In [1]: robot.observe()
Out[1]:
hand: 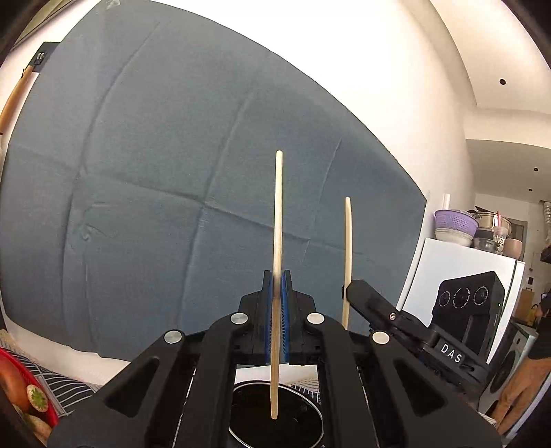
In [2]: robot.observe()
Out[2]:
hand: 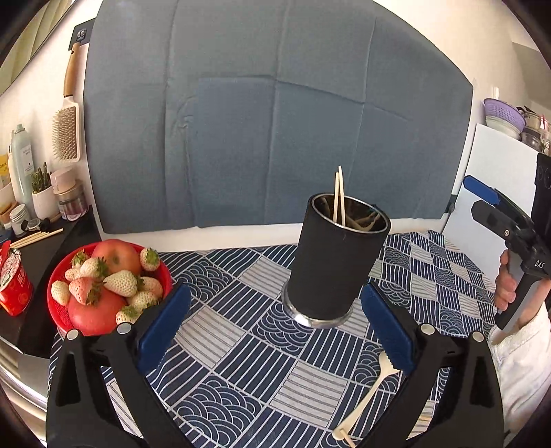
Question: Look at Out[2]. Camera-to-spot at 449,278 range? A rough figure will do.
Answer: About 0.38 m

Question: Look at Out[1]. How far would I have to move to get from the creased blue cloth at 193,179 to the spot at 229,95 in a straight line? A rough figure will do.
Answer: About 0.14 m

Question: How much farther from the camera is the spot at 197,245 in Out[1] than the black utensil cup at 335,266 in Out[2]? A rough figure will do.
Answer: 0.06 m

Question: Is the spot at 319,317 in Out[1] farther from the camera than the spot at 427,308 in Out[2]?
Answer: No

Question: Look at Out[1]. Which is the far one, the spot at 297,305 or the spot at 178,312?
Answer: The spot at 178,312

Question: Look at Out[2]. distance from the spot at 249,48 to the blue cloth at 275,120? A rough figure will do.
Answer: About 0.15 m

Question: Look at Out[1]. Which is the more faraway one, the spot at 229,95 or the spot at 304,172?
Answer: The spot at 304,172

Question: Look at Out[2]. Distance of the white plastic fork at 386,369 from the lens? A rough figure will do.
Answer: About 0.20 m

